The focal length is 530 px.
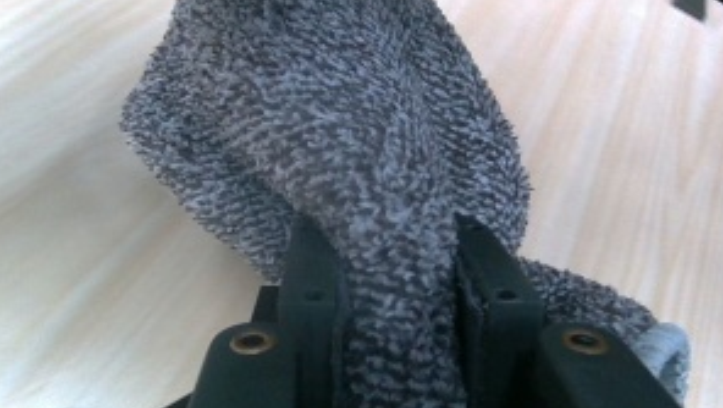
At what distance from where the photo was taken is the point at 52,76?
0.163 m

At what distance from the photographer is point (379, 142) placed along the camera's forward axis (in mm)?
89

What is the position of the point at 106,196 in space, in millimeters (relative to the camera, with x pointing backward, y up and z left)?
(-149, 2, 73)

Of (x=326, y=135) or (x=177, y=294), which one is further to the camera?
(x=177, y=294)

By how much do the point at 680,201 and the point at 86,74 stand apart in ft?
0.783

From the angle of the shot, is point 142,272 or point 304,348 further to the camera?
point 142,272

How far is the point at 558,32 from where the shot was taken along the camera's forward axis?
0.270 metres

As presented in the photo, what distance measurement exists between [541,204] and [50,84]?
0.175 metres

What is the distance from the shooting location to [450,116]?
0.346 feet

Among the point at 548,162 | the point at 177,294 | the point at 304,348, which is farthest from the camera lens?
the point at 548,162

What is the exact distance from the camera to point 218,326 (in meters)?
0.141

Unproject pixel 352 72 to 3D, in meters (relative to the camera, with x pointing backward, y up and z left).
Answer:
(-0.095, 0.023, 0.002)

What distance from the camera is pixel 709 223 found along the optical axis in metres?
0.233

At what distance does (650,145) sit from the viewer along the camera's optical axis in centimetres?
24.8

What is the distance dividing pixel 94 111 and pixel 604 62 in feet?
0.771

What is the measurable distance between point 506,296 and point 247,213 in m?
0.053

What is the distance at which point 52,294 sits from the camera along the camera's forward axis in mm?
131

